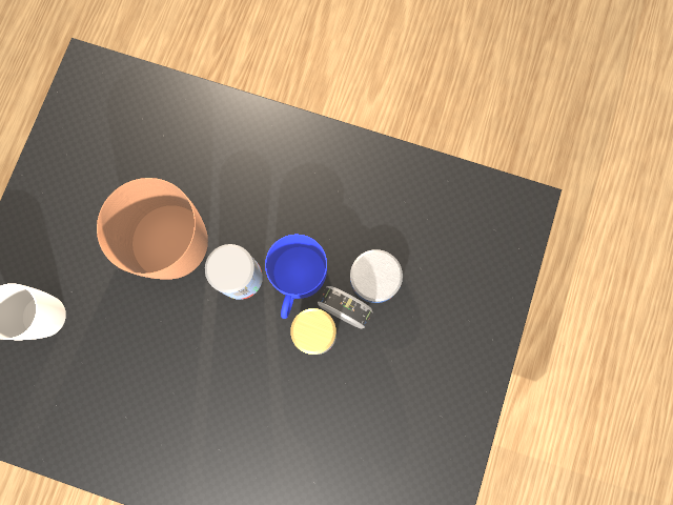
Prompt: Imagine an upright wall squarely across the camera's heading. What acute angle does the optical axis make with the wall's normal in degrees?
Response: 80 deg.

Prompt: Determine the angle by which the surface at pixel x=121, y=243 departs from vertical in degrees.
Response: 5 deg.

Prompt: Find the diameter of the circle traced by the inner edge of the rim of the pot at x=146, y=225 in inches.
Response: 6 in.

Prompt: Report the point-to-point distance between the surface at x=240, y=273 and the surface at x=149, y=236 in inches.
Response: 9 in.

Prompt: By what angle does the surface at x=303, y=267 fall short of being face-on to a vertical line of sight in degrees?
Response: 0 deg.

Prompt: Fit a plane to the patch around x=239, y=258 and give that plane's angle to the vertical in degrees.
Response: 90 deg.

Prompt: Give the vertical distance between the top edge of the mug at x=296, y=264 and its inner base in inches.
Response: 3 in.

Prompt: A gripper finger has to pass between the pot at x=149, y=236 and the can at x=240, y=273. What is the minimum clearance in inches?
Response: 1 in.

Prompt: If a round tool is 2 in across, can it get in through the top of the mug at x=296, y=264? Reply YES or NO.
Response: YES.

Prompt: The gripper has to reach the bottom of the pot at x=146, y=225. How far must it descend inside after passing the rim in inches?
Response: 5 in.

